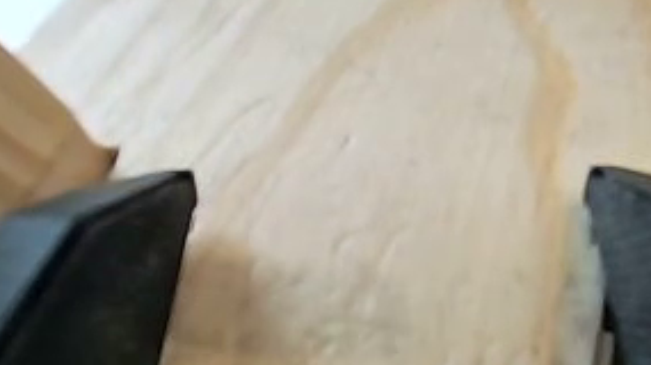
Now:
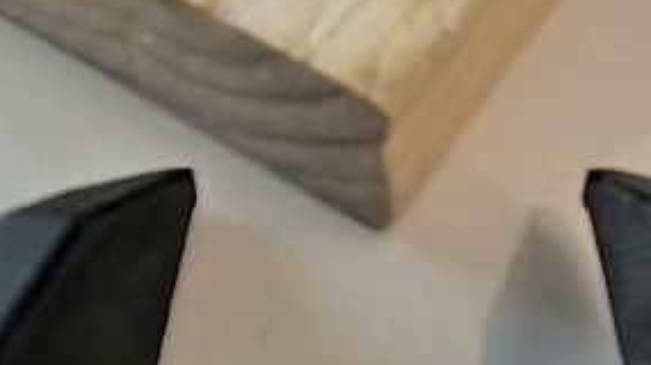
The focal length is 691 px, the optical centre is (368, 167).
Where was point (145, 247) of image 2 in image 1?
on the gripper
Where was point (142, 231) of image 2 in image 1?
on the gripper
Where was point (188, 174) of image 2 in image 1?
on the gripper
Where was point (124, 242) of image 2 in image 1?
on the gripper
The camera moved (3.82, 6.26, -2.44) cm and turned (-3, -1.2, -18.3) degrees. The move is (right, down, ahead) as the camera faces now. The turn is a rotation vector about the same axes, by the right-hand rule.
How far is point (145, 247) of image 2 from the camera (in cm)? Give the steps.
In image 1: it moves with the camera, so can't triangulate
Depth ≈ 8.3 cm
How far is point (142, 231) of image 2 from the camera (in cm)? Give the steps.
In image 1: it moves with the camera, so can't triangulate
Depth ≈ 8.2 cm
